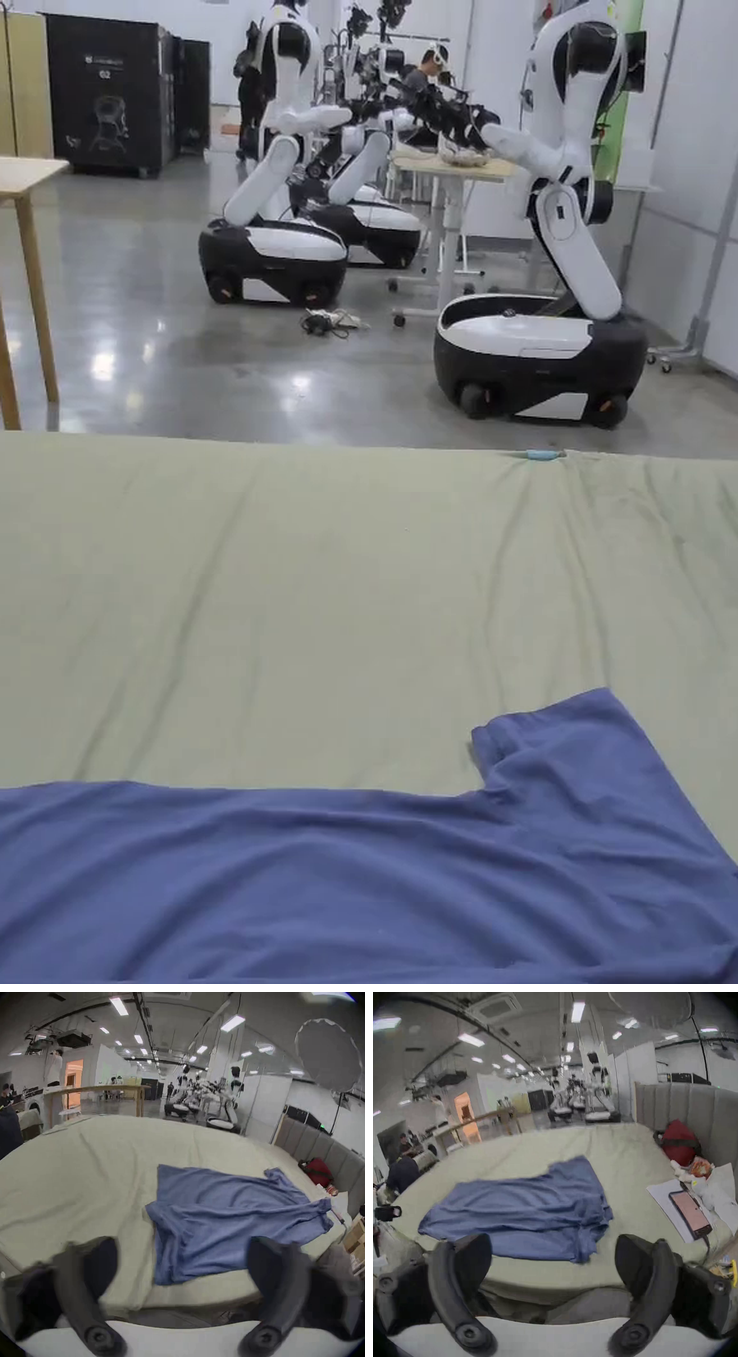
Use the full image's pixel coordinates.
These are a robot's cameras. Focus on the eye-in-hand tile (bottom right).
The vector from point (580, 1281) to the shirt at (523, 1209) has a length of 0.23 metres.
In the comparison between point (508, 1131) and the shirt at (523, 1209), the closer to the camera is the shirt at (523, 1209).
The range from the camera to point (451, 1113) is 5.73 metres.
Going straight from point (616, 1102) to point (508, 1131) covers 3.48 metres.
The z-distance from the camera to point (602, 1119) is 2.25 metres.
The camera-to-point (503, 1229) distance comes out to 0.31 metres.
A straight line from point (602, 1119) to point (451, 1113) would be 8.15 metres long.
